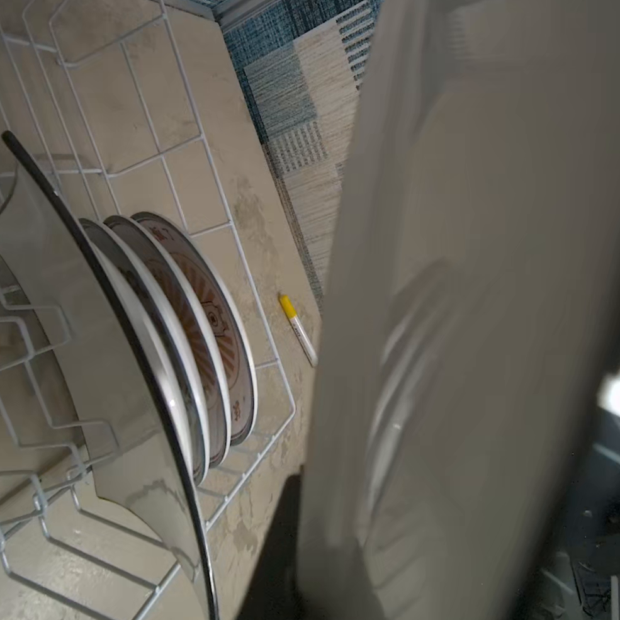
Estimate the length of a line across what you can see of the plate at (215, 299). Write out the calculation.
True size ≈ 15.8 cm
Edges: (166, 219), (254, 422)
Size in pixels = √((254 - 166)² + (422 - 219)²) = 221 px
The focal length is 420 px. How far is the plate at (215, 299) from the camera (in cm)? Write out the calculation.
Distance from the camera = focal length × true size / size in pixels = 420 × 15.8 / 221 = 30.0 cm
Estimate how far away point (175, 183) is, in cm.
53.6
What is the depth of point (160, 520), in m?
0.233
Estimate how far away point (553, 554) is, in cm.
34.9
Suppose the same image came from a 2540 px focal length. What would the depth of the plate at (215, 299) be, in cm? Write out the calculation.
Distance from the camera = focal length × true size / size in pixels = 2540 × 15.8 / 221 = 181.6 cm
